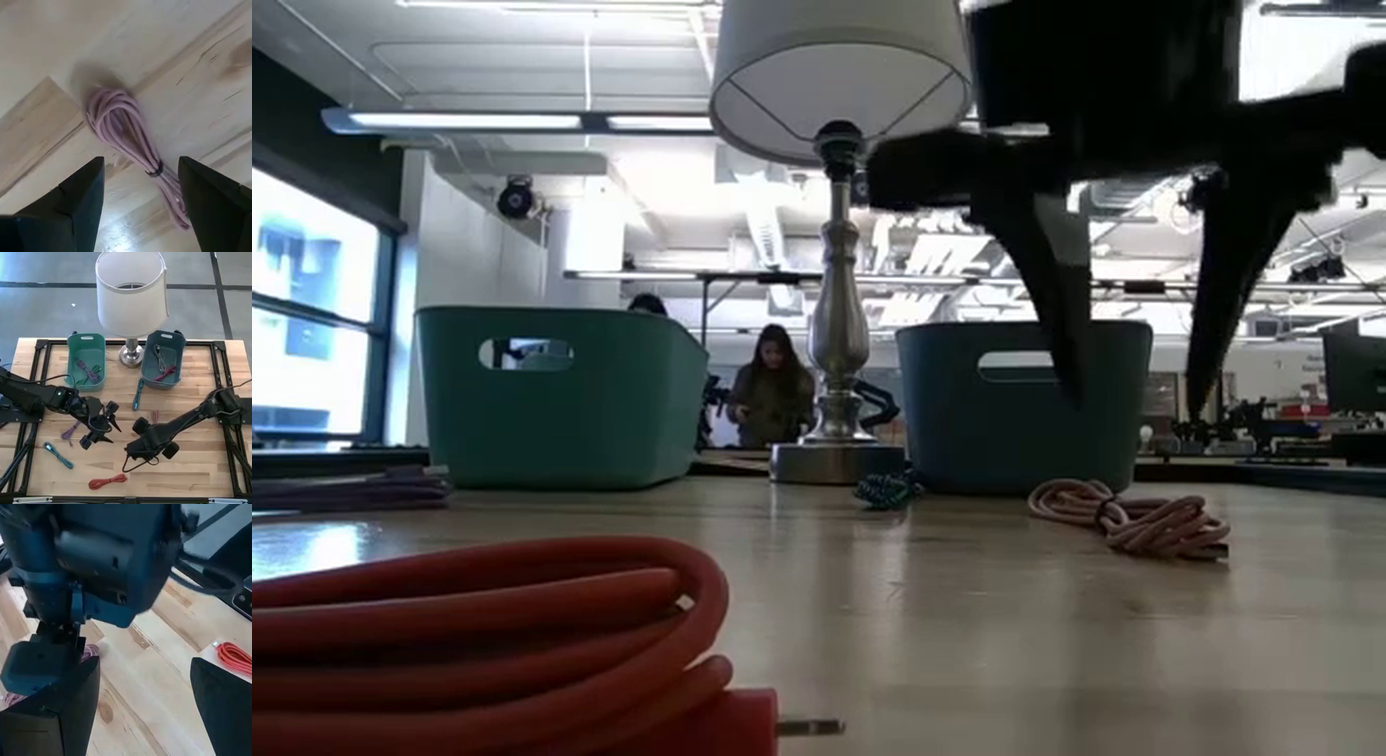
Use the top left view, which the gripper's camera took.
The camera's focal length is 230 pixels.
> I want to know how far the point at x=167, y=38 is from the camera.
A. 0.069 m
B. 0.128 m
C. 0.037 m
B. 0.128 m
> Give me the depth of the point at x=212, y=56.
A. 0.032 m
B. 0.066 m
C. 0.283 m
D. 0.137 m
D. 0.137 m
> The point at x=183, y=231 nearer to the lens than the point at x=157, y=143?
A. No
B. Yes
A. No
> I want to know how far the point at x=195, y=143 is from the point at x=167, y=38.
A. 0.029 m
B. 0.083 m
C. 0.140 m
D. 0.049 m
B. 0.083 m
